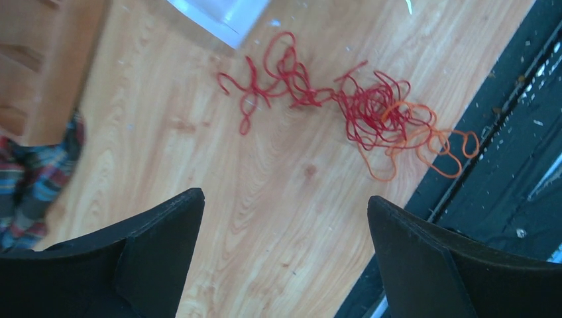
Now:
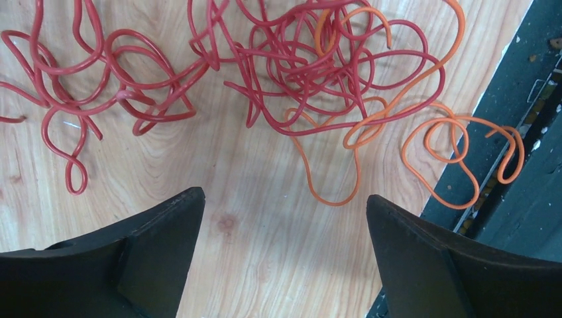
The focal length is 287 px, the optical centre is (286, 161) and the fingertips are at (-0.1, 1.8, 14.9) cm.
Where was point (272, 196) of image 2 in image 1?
[339, 159]
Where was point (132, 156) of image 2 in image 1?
[273, 123]
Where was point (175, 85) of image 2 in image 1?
[308, 93]
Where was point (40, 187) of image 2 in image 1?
[217, 131]
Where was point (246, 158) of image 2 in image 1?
[332, 135]
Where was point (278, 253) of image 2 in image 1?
[332, 196]
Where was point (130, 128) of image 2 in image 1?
[278, 108]
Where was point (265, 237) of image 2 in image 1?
[329, 183]
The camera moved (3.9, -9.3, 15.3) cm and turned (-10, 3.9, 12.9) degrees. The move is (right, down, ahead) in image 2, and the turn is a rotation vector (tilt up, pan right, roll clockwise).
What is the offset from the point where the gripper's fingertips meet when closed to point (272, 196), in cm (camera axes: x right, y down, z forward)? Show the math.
Same point in image 1: (339, 159)
Lens distortion: small
With the camera's turn undone = (339, 159) rotated by (10, -3.9, -12.9) degrees = (313, 99)
Disparity in y = 99 - 196 = -97 px
Pixels from centre = 99 - 161 = -62 px
Depth = (focal length × move down - pixels from centre × move ahead) / disparity = (287 × (-9.3) - (-62) × 15.3) / (-97) = (-2669.1 - (-948.6)) / (-97) = -1720.5 / (-97) = 17.7 cm
Right of the camera = (x - centre x) × depth / focal length = (272 - 286) × 17.7 / 287 = -0.9 cm
Down from the camera = (y - centre y) × depth / focal length = (196 - 161) × 17.7 / 287 = 2.2 cm
Offset = (right, down, depth) - fingertips = (-0.9, 2.2, 17.7) - (-0.1, 1.8, 14.9) = (-0.8, 0.4, 2.8) cm
Between the fingers? no
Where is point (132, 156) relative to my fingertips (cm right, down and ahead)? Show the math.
Same point in image 1: (273, 123)
Lens distortion: small
With the camera's turn undone = (273, 123) rotated by (10, -3.9, -12.9) degrees = (238, 77)
Disparity in x = 238 - 132 = 106 px
Pixels from centre = 238 - 286 = -48 px
Depth = (focal length × move right - pixels from centre × move ahead) / disparity = (287 × 3.9 - (-48) × 15.3) / 106 = (1119.3 - (-734.4)) / 106 = 1853.7 / 106 = 17.5 cm
Right of the camera = (x - centre x) × depth / focal length = (132 - 286) × 17.5 / 287 = -9.4 cm
Down from the camera = (y - centre y) × depth / focal length = (156 - 161) × 17.5 / 287 = -0.3 cm
Offset = (right, down, depth) - fingertips = (-9.4, -0.3, 17.5) - (-0.1, 1.8, 14.9) = (-9.3, -2.1, 2.6) cm
Between the fingers? no
